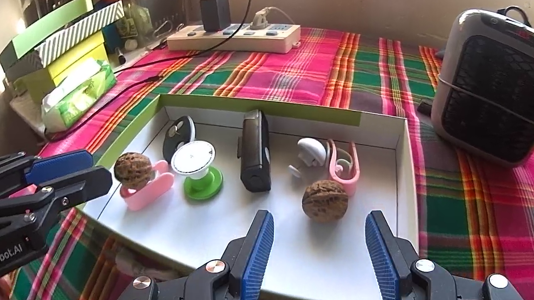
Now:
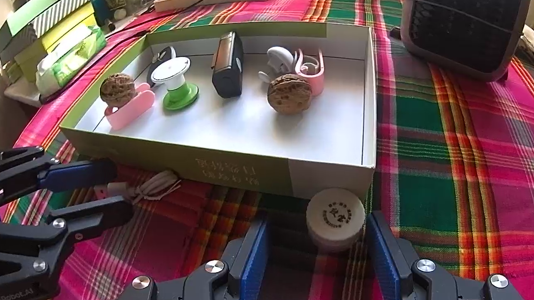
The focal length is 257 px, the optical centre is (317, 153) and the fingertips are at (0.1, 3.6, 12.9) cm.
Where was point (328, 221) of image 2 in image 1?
out of view
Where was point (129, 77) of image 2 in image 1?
[145, 159]
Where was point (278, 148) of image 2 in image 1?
[314, 262]
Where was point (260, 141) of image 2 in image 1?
[296, 252]
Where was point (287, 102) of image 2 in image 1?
[324, 215]
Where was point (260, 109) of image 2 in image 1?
[292, 212]
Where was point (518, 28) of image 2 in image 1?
out of view
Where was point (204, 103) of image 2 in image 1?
[230, 196]
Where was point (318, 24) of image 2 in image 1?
[348, 104]
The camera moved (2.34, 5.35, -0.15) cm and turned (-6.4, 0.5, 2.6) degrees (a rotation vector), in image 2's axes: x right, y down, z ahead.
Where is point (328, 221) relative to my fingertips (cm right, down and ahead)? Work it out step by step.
Same point in image 1: out of view, so can't triangulate
Depth by eye ≈ 11.0 cm
Right of the camera = (x - centre x) × depth / focal length = (328 - 317) × 11.0 / 257 = 0.5 cm
Down from the camera = (y - centre y) × depth / focal length = (221 - 153) × 11.0 / 257 = 2.9 cm
Offset = (right, down, depth) - fingertips = (0.5, 2.9, 11.0) - (0.1, 3.6, 12.9) = (0.4, -0.7, -1.9) cm
Between the fingers? maybe
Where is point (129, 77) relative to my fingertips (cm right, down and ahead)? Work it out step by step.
Same point in image 1: (145, 159)
Lens distortion: too large to triangulate
Depth by eye ≈ 15.7 cm
Right of the camera ≈ -14.9 cm
Down from the camera ≈ -6.0 cm
Offset = (right, down, depth) - fingertips = (-14.9, -6.0, 15.7) - (0.1, 3.6, 12.9) = (-15.0, -9.6, 2.8) cm
Between the fingers? no
